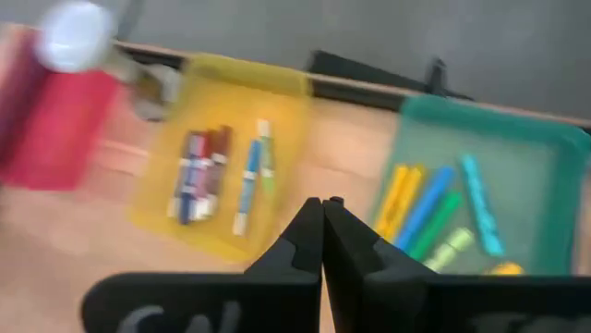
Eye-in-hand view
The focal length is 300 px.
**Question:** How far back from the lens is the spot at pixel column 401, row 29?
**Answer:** 1.286 m

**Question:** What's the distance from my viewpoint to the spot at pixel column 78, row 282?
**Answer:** 0.459 m

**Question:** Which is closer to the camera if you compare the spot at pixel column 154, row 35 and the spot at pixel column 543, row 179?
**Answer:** the spot at pixel column 543, row 179

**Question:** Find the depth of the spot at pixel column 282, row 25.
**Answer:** 1.436 m

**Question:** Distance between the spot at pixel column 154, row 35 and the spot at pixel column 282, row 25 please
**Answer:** 0.721 m

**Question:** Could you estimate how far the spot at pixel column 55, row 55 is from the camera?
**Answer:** 0.362 m

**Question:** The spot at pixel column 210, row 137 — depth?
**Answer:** 0.465 m

